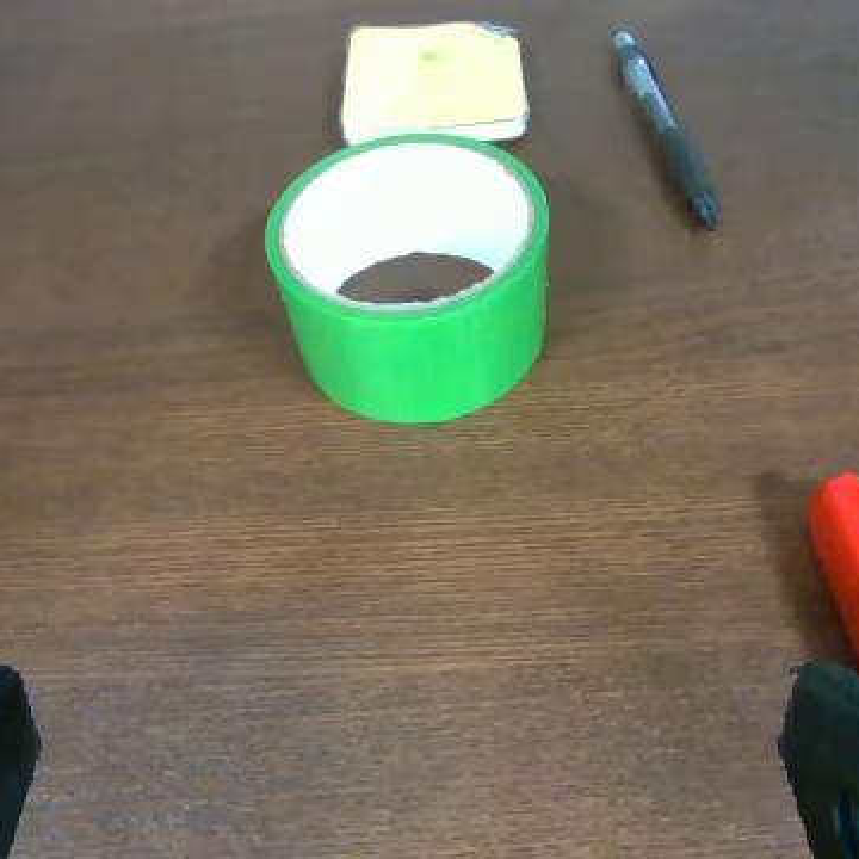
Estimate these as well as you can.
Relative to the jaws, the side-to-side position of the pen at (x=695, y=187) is 10.7 cm to the right.
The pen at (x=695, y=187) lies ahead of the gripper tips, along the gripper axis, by 24.2 cm.
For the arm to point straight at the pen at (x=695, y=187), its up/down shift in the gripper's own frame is 2.5 cm up.
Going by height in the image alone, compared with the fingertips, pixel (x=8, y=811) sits lower.
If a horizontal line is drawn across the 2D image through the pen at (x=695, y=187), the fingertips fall below it.
